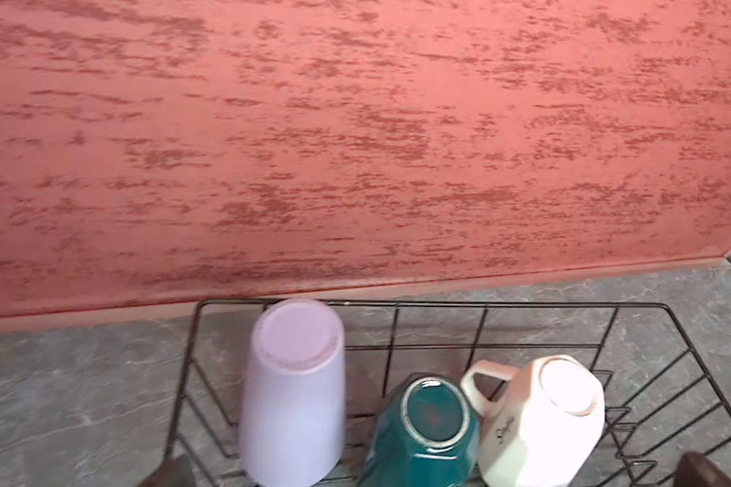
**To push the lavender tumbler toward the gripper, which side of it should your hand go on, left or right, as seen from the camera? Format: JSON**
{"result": "left"}

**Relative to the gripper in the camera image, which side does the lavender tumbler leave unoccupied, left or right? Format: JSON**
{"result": "right"}

